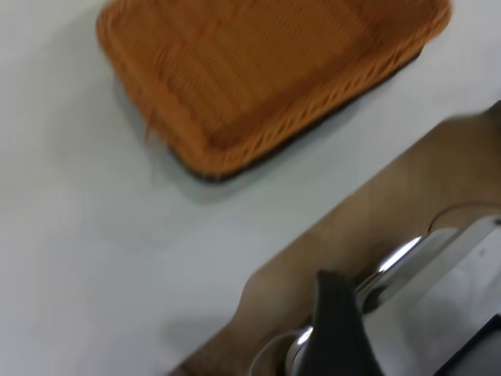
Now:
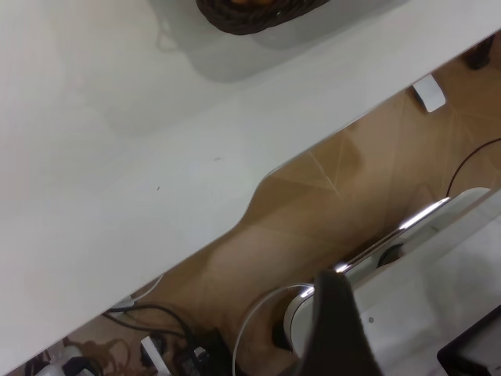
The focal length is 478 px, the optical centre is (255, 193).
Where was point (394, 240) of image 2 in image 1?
[374, 284]
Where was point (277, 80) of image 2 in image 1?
[253, 192]
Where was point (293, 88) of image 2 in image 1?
[267, 197]
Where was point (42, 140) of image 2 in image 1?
[67, 267]
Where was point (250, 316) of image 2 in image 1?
[254, 360]
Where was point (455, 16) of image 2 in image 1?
[390, 122]
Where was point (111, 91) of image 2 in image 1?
[119, 218]
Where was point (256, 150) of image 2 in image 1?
[242, 252]
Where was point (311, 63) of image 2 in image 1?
[279, 175]
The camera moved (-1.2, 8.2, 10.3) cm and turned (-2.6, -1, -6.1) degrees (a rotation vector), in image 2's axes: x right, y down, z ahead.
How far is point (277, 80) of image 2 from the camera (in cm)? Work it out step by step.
In image 1: (253, 192)
Lens distortion: small
Corrected for the turn = (253, 192) rotated by (2.6, 1, 6.1) degrees = (263, 171)
Shift in y = 171 - 80 = 91 px
Pixels from centre = 171 - 193 = -22 px
Depth = (focal length · move down - pixels from centre · move ahead) / shift = (478 · 8.2 - (-22) · 10.3) / 91 = (3919.6 - (-226.6)) / 91 = 4146.2 / 91 = 45.6 cm
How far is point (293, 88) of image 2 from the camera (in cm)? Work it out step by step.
In image 1: (267, 197)
Lens distortion: small
Corrected for the turn = (267, 197) rotated by (2.6, 1, 6.1) degrees = (276, 177)
Shift in y = 177 - 88 = 89 px
Pixels from centre = 177 - 193 = -16 px
Depth = (focal length · move down - pixels from centre · move ahead) / shift = (478 · 8.2 - (-16) · 10.3) / 89 = (3919.6 - (-164.8)) / 89 = 4084.4 / 89 = 45.9 cm
